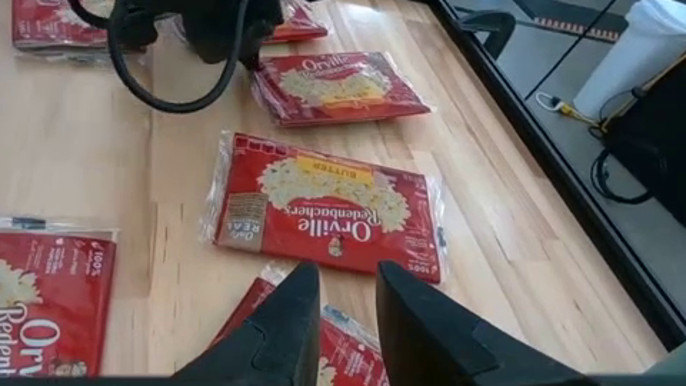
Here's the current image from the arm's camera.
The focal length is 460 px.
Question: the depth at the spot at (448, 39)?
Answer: 25.4 in.

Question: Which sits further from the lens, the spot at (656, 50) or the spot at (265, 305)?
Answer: The spot at (656, 50).

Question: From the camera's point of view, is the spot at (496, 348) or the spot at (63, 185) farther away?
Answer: The spot at (63, 185).

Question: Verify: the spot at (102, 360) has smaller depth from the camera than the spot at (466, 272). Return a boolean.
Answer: True

